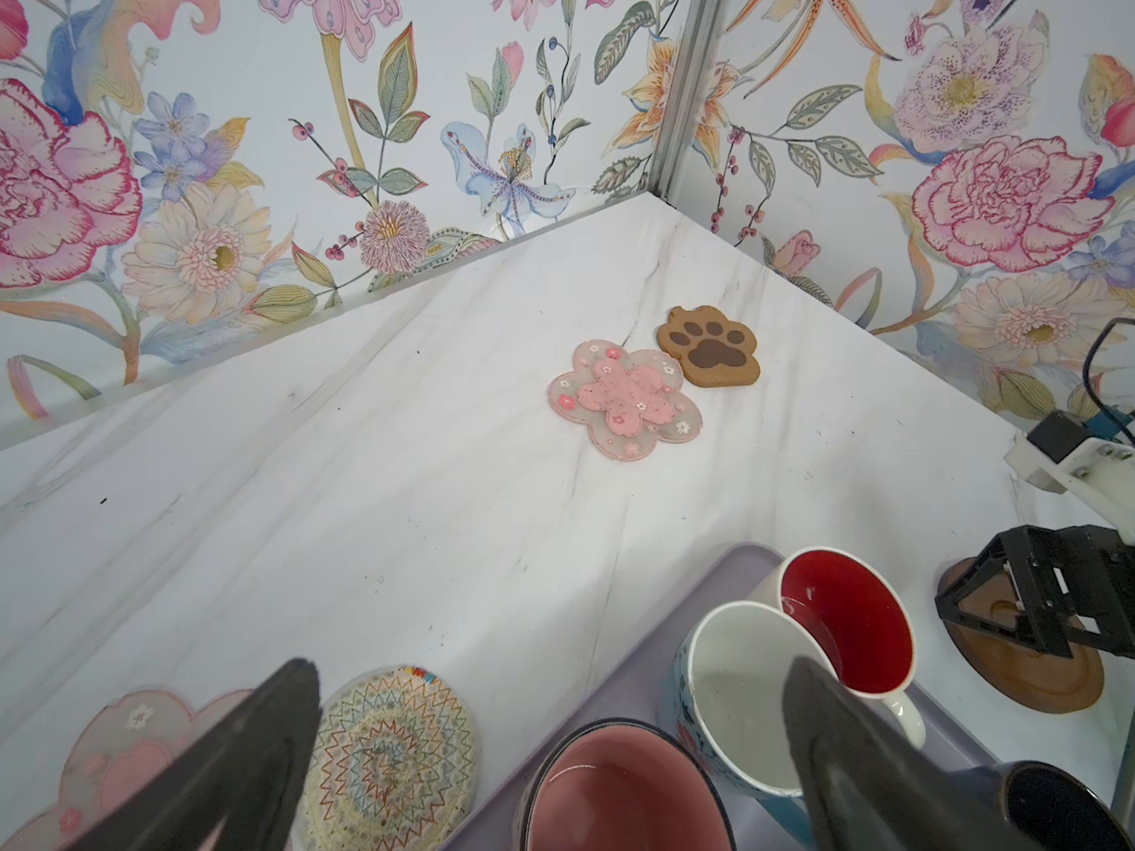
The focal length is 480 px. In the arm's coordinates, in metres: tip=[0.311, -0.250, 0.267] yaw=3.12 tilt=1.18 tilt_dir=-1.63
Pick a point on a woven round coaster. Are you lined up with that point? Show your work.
Woven round coaster: pixel (389, 790)
Going straight down, the gripper lands at: (513, 806)
Offset right in the picture: about -0.073 m
Offset up in the picture: about 0.008 m
Picture right, in the arm's axes = (cos(yaw), sin(yaw)) = (cos(3.12), sin(3.12)) = (-1.000, 0.022)
Picture up, in the arm's axes = (-sin(yaw), cos(yaw)) = (-0.022, -1.000)
Move = offset right * picture right + offset up * picture up = -0.073 * (-1.000, 0.022) + 0.008 * (-0.022, -1.000) = (0.073, -0.010) m
Goal = tip + move = (0.311, -0.250) + (0.073, -0.010) = (0.384, -0.260) m
Distance to move = sqrt(0.073^2 + (-0.010)^2) = 0.074 m
Lined up (within 0.02 m)? 0.074 >= 0.02, so no
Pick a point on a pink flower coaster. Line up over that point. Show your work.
Pink flower coaster: pixel (622, 395)
Going straight down, the gripper lands at: (513, 806)
Offset right in the picture: about 0.100 m
Offset up in the picture: about 0.314 m
Picture right, in the arm's axes = (cos(yaw), sin(yaw)) = (cos(3.12), sin(3.12)) = (-1.000, 0.022)
Picture up, in the arm's axes = (-sin(yaw), cos(yaw)) = (-0.022, -1.000)
Move = offset right * picture right + offset up * picture up = 0.100 * (-1.000, 0.022) + 0.314 * (-0.022, -1.000) = (-0.107, -0.312) m
Goal = tip + move = (0.311, -0.250) + (-0.107, -0.312) = (0.204, -0.562) m
Distance to move = sqrt((-0.107)^2 + (-0.312)^2) = 0.330 m
Lined up before the move (within 0.02 m)? 0.330 >= 0.02, so no
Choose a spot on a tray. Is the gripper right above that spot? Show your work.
Tray: pixel (626, 695)
Going straight down, the gripper lands at: (513, 806)
Offset right in the picture: about 0.074 m
Offset up in the picture: about 0.055 m
Picture right, in the arm's axes = (cos(yaw), sin(yaw)) = (cos(3.12), sin(3.12)) = (-1.000, 0.022)
Picture up, in the arm's axes = (-sin(yaw), cos(yaw)) = (-0.022, -1.000)
Move = offset right * picture right + offset up * picture up = 0.074 * (-1.000, 0.022) + 0.055 * (-0.022, -1.000) = (-0.075, -0.053) m
Goal = tip + move = (0.311, -0.250) + (-0.075, -0.053) = (0.236, -0.303) m
Distance to move = sqrt((-0.075)^2 + (-0.053)^2) = 0.092 m
Lined up (within 0.02 m)? 0.092 >= 0.02, so no
